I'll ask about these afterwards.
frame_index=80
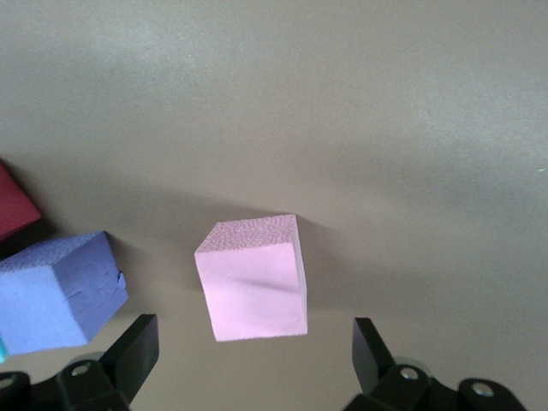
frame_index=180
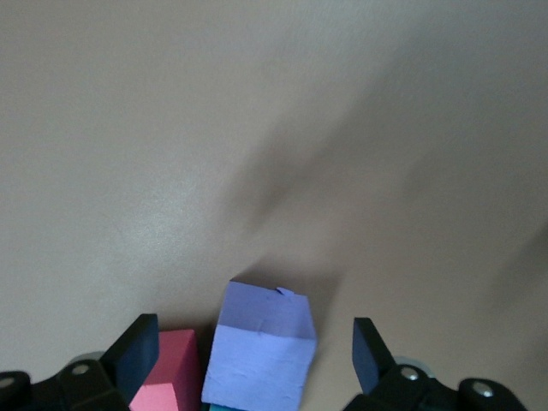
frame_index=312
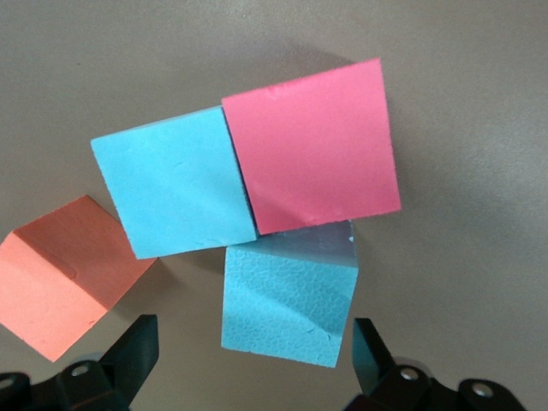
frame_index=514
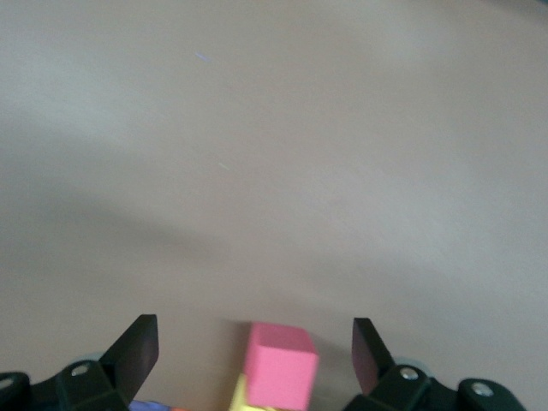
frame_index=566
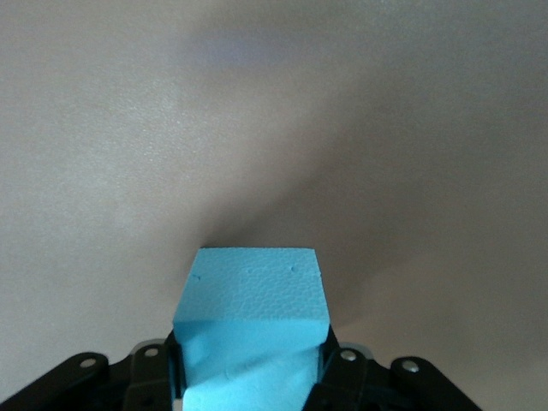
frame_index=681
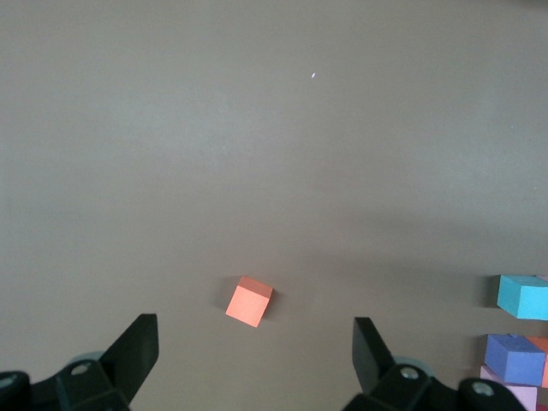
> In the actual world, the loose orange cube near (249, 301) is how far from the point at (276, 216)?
Roughly 16.3 cm
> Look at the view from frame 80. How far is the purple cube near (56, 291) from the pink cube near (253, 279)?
Roughly 13.0 cm
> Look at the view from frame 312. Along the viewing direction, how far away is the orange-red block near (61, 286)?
Roughly 17.1 cm
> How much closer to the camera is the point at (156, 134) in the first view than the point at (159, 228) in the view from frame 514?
11.6 cm
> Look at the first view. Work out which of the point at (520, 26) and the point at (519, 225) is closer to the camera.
The point at (520, 26)
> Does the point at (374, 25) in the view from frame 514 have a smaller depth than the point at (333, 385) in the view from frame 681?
Yes
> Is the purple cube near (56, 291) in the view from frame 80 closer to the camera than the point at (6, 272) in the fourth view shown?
Yes
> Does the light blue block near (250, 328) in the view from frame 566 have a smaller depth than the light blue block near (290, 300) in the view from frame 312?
Yes
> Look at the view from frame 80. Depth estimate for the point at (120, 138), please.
Roughly 24.1 cm
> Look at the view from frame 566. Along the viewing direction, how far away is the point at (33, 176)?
Roughly 15.6 cm
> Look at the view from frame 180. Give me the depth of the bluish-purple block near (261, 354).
Roughly 20.3 cm
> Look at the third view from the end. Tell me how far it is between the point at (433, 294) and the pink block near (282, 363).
Roughly 20.5 cm
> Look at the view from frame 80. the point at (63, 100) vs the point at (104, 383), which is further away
The point at (63, 100)
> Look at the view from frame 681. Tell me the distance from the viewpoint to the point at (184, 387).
Roughly 68.4 cm
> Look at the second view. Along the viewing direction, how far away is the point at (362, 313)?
Roughly 26.2 cm
